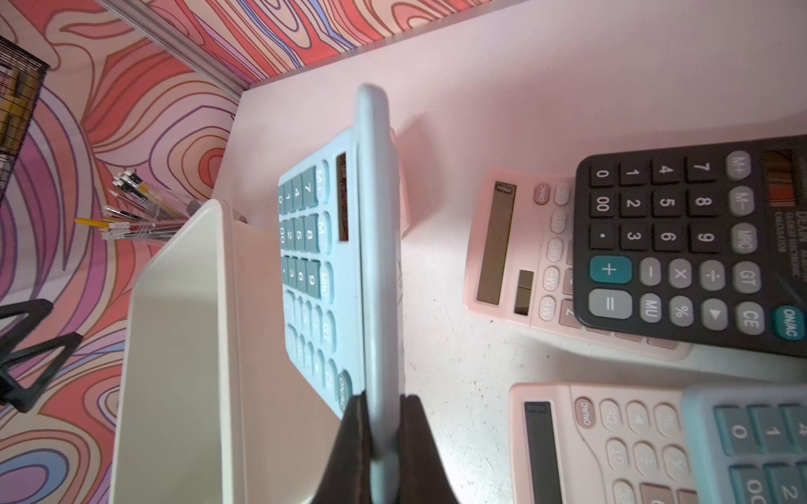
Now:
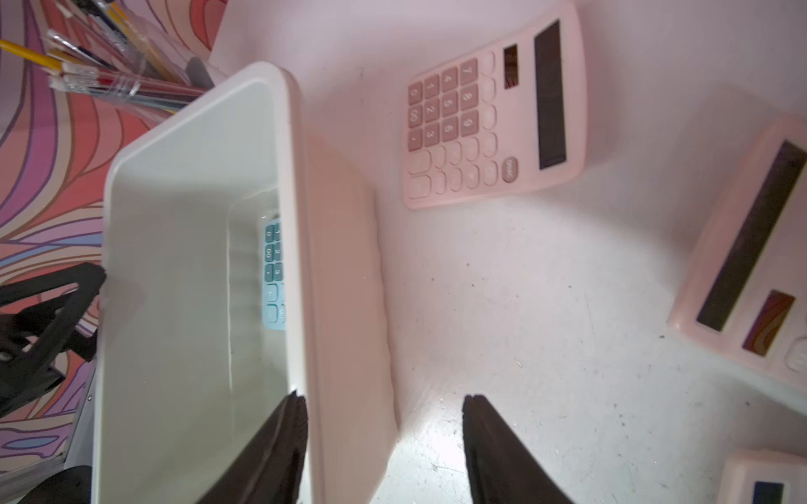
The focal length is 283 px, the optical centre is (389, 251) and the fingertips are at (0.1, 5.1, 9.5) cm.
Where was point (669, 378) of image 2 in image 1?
[501, 351]
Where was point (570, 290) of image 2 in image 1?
[435, 303]
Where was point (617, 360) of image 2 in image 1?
[470, 347]
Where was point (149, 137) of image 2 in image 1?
[152, 261]
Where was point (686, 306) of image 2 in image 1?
[467, 291]
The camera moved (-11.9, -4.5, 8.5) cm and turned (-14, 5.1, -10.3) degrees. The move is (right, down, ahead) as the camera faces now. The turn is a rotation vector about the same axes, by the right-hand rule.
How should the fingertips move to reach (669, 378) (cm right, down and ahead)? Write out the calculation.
In image 1: (501, 351)
Lens distortion: small
With the camera's turn undone = (501, 351) rotated by (14, -5.1, 10.3) degrees = (455, 291)
Shift in x = 455 − 669 = -214 px
Pixels from centre = 455 − 389 = 66 px
Depth = (focal length × move right − pixels from centre × move ahead) / shift = (283 × (-11.9) − 66 × 8.5) / (-214) = (-3367.7 − 561) / (-214) = -3928.7 / (-214) = 18.4 cm
Right of the camera ≈ 18.3 cm
Down from the camera ≈ 7.7 cm
From the fingertips = (right, down, depth) − fingertips = (18.3, 7.7, 18.4) − (0.1, 5.1, 9.5) = (18.2, 2.6, 8.9) cm
Would the fingertips close on that exact spot? no
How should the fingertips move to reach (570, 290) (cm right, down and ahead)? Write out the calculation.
In image 1: (435, 303)
Lens distortion: small
With the camera's turn undone = (435, 303) rotated by (14, -5.1, 10.3) degrees = (405, 238)
Shift in x = 405 − 570 = -165 px
Pixels from centre = 405 − 389 = 16 px
Depth = (focal length × move right − pixels from centre × move ahead) / shift = (283 × (-11.9) − 16 × 8.5) / (-165) = (-3367.7 − 136) / (-165) = -3503.7 / (-165) = 21.2 cm
Right of the camera ≈ 13.6 cm
Down from the camera ≈ 2.8 cm
From the fingertips = (right, down, depth) − fingertips = (13.6, 2.8, 21.2) − (0.1, 5.1, 9.5) = (13.5, -2.3, 11.7) cm
Would the fingertips close on that exact spot? no
